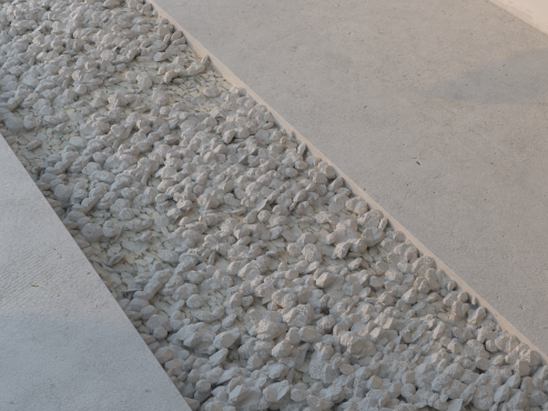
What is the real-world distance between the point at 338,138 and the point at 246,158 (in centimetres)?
30

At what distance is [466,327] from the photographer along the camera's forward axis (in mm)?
2545

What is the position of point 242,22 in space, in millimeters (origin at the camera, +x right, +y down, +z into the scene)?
(-120, -689, 3714)

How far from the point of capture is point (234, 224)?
2837mm

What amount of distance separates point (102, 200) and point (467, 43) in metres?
1.47

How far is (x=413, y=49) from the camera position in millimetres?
3530

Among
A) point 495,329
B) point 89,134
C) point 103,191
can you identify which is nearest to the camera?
point 495,329

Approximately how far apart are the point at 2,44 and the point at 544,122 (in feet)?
6.50

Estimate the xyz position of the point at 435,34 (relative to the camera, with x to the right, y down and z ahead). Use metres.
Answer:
(0.59, -0.62, 3.61)

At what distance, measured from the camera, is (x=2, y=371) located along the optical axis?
2.32 metres

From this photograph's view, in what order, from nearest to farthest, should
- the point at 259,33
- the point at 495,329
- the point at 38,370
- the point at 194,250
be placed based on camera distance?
the point at 38,370
the point at 495,329
the point at 194,250
the point at 259,33

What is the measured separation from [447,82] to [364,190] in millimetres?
662

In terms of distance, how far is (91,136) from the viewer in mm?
3216

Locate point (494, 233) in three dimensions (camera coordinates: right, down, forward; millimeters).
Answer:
(617, 80, 2751)

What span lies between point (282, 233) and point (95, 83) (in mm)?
1056

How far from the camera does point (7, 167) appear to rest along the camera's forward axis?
2.95 metres

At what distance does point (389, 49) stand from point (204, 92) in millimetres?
690

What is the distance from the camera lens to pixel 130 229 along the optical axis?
2.87 meters

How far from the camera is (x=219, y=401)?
2297mm

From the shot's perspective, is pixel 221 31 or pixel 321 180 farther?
pixel 221 31

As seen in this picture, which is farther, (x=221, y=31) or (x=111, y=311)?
(x=221, y=31)

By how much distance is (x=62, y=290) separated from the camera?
2532mm

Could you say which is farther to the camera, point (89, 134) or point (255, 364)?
point (89, 134)
